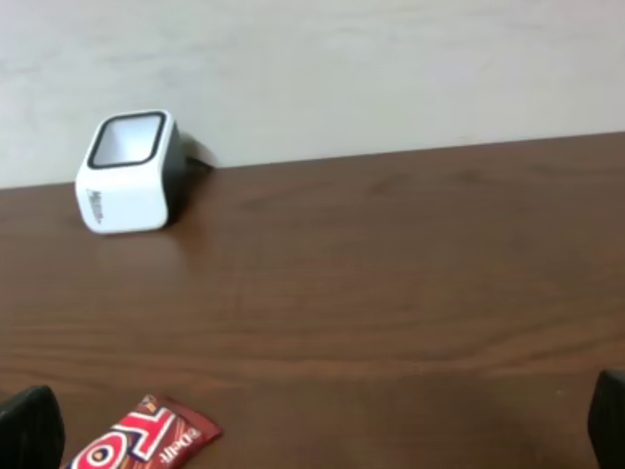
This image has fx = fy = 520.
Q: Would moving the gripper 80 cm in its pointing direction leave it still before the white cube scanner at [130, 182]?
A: no
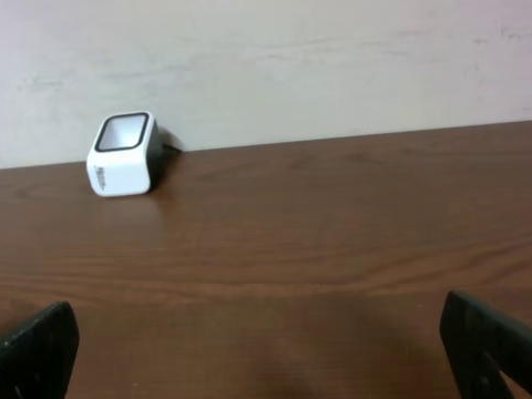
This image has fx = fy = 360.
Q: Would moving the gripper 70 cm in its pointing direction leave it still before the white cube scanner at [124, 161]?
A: no
